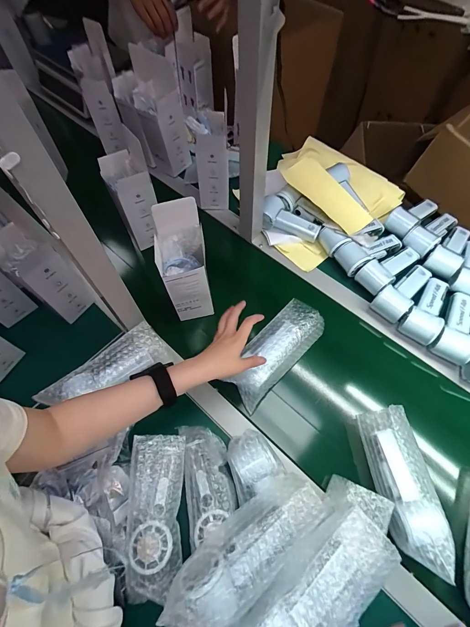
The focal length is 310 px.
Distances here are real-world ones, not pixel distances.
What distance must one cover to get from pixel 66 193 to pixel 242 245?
1.513ft

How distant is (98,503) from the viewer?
1.474ft

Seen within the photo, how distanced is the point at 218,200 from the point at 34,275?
1.431 ft

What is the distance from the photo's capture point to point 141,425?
545mm

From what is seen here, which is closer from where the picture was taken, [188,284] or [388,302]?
[188,284]

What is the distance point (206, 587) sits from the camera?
1.120 feet

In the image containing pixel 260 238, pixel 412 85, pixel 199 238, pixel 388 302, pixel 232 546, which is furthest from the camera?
pixel 412 85

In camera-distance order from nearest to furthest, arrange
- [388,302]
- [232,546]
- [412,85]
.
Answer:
[232,546] < [388,302] < [412,85]

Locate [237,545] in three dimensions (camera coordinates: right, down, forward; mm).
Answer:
(3, 273, 364)

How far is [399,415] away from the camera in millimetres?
479

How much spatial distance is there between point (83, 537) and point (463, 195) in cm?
121.5

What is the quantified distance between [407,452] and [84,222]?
0.550m

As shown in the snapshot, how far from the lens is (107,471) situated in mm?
486

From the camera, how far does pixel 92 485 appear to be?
0.475 metres

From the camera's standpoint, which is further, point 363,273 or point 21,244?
point 363,273

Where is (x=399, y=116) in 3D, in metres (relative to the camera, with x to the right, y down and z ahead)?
(0.841, -1.009, 1.585)

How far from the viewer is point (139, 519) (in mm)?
414

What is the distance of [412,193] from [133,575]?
1229mm

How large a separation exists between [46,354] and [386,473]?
2.186 feet

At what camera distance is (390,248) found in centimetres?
68.7

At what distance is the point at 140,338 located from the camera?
0.557 meters

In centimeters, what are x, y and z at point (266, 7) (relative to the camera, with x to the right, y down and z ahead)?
(3.6, -35.5, 36.0)

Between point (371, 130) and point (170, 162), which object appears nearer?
point (170, 162)
